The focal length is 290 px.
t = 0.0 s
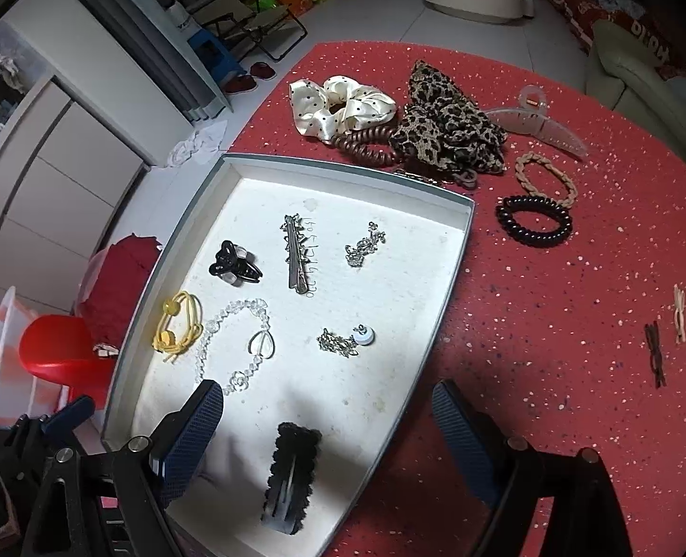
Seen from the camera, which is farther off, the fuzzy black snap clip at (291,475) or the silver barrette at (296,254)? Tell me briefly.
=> The silver barrette, I'd say.
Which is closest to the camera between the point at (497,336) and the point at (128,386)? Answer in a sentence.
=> The point at (497,336) is nearer.
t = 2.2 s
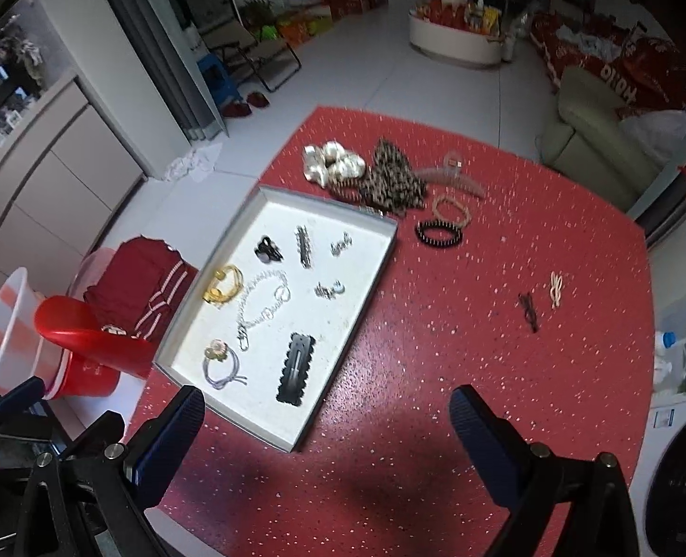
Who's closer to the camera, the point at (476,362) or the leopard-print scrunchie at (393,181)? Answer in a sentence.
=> The point at (476,362) is closer to the camera.
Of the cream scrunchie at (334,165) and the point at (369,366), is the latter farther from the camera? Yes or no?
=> No.
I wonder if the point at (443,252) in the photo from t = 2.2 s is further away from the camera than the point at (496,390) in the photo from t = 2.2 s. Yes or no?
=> Yes.
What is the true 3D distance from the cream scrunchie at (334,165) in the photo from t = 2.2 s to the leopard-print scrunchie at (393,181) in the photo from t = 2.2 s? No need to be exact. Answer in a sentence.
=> It comes to 4 inches.
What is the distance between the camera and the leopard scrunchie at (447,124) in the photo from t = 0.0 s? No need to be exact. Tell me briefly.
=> About 7 inches.
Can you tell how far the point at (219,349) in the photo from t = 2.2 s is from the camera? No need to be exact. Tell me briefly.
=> Maybe 13 inches.
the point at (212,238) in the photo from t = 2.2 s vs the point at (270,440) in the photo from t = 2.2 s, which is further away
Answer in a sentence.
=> The point at (212,238) in the photo from t = 2.2 s sits farther back.
